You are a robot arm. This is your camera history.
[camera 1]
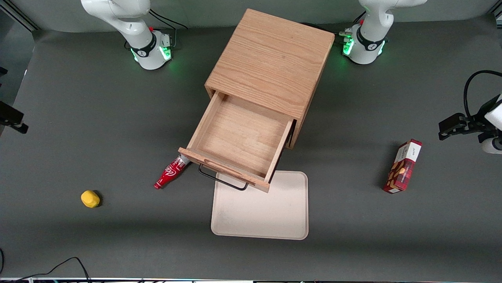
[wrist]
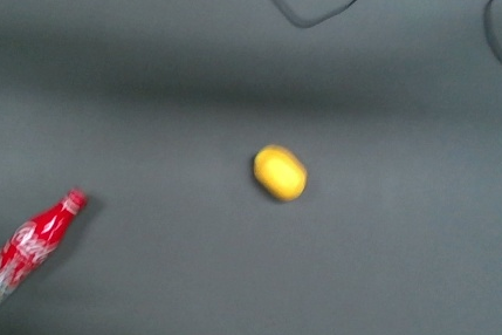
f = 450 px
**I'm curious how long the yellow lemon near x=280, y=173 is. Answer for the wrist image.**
About 0.087 m

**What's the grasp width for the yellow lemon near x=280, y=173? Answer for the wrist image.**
About 0.062 m

